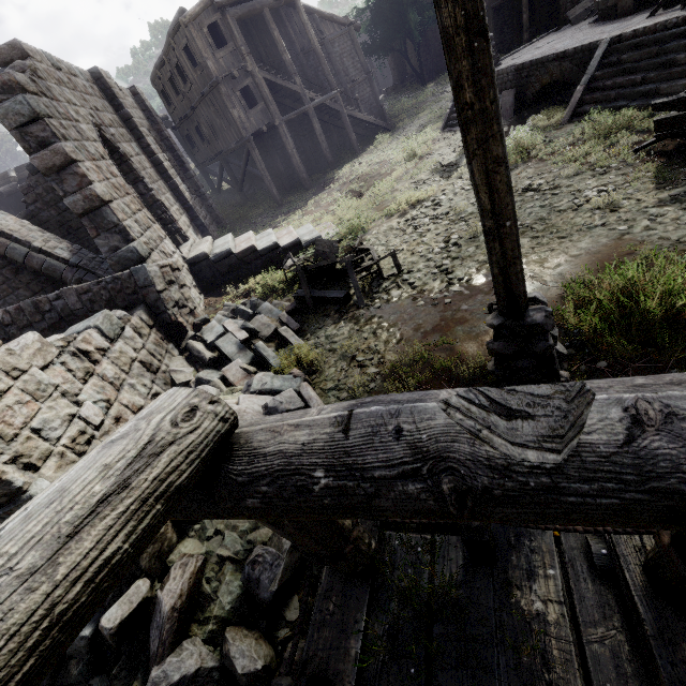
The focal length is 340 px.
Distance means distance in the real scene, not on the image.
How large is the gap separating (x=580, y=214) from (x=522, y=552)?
6477 mm

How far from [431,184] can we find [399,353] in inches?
335

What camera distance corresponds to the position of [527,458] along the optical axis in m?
1.11

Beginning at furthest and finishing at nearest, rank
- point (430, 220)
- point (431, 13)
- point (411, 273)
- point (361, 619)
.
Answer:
point (431, 13), point (430, 220), point (411, 273), point (361, 619)

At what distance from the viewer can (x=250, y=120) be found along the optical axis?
63.0 feet

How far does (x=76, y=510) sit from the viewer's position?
106cm

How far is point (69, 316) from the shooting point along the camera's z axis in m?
7.51

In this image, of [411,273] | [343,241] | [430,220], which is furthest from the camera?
[343,241]

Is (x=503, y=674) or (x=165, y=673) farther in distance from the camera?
(x=165, y=673)

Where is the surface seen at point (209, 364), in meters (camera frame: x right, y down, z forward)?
(-2.72, 0.45, 6.98)

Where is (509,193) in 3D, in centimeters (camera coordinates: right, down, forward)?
(137, -123, 281)

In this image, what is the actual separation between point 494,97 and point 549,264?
433cm

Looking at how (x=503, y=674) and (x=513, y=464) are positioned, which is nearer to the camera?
(x=513, y=464)

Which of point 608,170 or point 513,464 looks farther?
point 608,170

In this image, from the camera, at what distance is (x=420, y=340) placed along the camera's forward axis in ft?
19.2

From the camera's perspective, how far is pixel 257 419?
6.13 ft

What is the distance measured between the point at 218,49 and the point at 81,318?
1765cm

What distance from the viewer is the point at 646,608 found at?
2258mm

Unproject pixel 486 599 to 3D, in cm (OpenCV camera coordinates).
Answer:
(116, 208, 278)

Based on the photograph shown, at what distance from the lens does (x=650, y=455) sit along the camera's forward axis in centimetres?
96

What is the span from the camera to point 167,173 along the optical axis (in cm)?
1402

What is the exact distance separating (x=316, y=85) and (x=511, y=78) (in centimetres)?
1206

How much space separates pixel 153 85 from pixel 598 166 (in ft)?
91.6
